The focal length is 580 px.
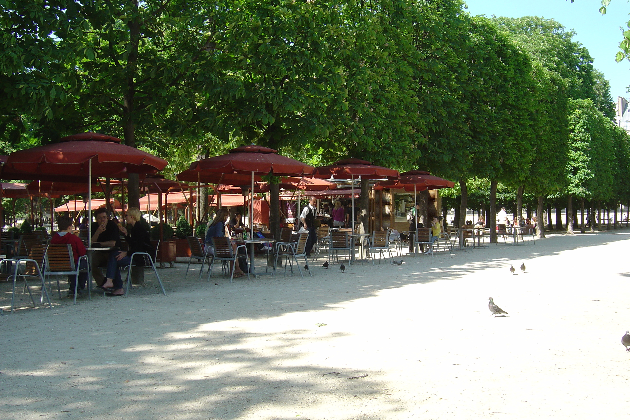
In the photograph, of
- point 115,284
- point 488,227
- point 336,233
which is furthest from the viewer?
point 488,227

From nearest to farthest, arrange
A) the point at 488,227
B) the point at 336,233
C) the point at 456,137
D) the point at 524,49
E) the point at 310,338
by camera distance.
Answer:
the point at 310,338 < the point at 336,233 < the point at 456,137 < the point at 524,49 < the point at 488,227

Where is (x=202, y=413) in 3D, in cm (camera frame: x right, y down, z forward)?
(-76, 137, 387)

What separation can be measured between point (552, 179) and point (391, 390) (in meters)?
27.6

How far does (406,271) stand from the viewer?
44.0ft

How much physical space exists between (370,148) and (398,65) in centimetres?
285

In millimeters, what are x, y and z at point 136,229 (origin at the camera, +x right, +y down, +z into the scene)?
(-3032, 332, 9758)

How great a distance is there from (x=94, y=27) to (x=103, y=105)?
191 centimetres

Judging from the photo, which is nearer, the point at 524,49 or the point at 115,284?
the point at 115,284

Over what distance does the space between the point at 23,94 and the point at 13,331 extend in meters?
3.71

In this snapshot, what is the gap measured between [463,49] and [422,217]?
6.46 metres

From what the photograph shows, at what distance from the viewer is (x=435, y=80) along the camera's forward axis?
20.3m

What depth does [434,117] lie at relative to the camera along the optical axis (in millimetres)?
19703

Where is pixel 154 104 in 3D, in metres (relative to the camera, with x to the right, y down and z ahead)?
(-3.18, -2.10, 11.42)

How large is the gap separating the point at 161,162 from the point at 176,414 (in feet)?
21.9

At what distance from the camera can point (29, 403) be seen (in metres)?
4.11

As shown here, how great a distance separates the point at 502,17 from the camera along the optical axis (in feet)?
148

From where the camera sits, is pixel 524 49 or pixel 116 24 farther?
pixel 524 49

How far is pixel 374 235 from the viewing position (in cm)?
1480

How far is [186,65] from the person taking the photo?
11.5 metres

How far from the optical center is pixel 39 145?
1127cm

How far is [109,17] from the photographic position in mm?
10625
